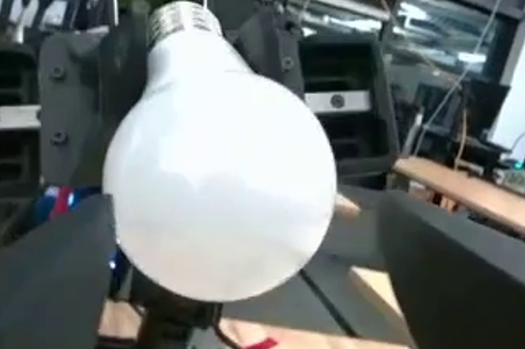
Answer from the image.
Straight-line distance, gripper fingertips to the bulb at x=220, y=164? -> About 14 millimeters.
